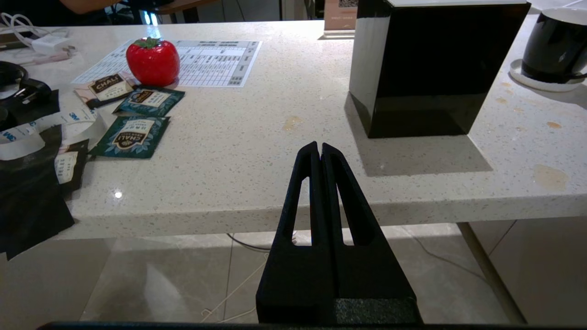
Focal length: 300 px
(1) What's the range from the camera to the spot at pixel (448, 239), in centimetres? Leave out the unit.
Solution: 124.9
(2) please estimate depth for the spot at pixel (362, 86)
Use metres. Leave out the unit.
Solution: 0.371
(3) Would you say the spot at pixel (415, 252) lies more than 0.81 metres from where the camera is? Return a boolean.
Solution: true
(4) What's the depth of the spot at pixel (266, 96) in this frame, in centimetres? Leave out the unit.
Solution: 44.0
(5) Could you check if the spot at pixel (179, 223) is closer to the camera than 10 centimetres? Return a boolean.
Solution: false
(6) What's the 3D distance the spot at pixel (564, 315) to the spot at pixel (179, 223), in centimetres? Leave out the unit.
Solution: 103.5
